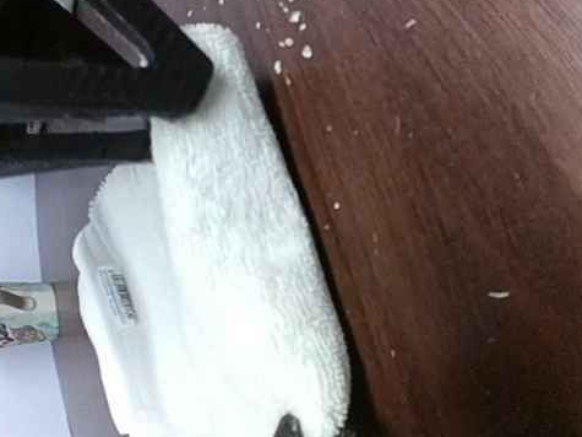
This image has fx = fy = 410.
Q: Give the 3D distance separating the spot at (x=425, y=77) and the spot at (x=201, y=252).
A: About 6.6 centimetres.
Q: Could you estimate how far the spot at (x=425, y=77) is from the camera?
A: About 8.6 centimetres.
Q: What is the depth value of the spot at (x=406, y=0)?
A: About 8.9 centimetres.
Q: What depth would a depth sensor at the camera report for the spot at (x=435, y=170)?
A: About 8.5 centimetres.
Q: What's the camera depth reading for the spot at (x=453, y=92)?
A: About 8.1 centimetres.
